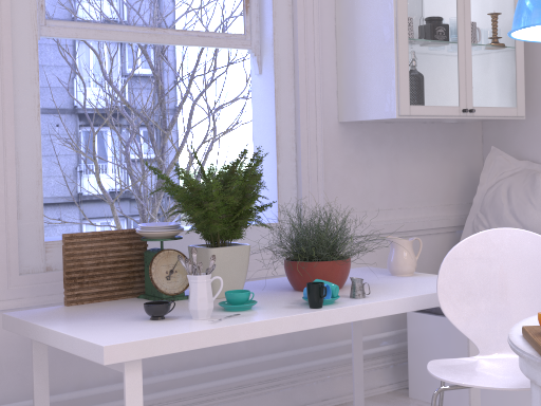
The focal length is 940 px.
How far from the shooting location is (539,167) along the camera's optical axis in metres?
4.39

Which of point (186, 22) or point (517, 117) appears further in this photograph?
point (517, 117)

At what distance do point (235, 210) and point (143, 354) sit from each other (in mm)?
823

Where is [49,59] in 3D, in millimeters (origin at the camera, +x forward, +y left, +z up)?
(6906, 1584, 1034)

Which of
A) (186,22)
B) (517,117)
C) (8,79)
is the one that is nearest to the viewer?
(8,79)

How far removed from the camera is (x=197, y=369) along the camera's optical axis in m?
3.72

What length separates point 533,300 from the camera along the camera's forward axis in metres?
2.91

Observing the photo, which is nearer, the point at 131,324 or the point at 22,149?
the point at 131,324

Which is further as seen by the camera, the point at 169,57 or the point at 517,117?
the point at 169,57

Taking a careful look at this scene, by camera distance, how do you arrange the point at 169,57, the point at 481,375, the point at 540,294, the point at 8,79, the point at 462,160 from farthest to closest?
the point at 169,57
the point at 462,160
the point at 8,79
the point at 540,294
the point at 481,375

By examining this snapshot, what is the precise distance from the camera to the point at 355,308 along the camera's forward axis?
2.93 metres

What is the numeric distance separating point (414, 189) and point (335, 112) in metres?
0.60

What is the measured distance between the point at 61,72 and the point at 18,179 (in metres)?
3.72

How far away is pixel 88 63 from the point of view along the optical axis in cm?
707

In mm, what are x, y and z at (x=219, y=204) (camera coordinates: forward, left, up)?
(3113, 166, -5)

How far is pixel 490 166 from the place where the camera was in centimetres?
446

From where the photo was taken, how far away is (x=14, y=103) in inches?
133

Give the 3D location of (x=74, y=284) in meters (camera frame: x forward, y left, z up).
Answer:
(3.16, 0.64, -0.27)

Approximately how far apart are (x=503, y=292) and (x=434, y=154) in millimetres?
1657

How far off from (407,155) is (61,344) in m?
2.21

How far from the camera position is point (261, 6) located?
4.06 m

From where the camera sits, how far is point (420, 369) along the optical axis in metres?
4.10

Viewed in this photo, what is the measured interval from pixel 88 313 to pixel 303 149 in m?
1.41
